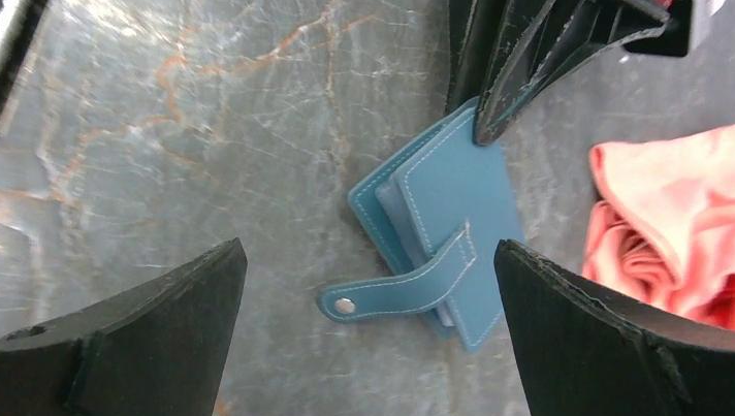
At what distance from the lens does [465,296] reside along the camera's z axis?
208mm

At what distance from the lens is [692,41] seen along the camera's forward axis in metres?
0.25

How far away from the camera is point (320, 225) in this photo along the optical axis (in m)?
0.21

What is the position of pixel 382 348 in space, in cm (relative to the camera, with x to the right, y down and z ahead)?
(0.8, 7.0, 22.5)

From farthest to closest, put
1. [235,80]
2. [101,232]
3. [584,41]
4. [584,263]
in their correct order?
[584,263] > [584,41] > [235,80] > [101,232]

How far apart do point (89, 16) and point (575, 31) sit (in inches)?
7.89

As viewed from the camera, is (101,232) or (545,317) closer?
(545,317)

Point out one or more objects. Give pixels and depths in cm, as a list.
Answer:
- plain metal snap (344, 306): 19.8 cm
- teal card holder (455, 192): 20.0 cm

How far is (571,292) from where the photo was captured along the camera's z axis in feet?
0.32

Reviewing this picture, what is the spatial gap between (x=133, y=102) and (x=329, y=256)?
0.10 meters

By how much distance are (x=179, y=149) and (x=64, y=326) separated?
106 mm

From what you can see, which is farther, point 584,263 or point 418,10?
point 584,263

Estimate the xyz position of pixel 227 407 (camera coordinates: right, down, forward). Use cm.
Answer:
(-5.8, 8.2, 18.6)

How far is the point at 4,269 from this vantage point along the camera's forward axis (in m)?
0.15

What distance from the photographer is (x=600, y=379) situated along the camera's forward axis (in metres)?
0.08

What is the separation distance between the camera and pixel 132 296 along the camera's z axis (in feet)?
0.31

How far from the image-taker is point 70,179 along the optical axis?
0.15 metres

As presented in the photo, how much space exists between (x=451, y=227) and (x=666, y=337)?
0.430ft
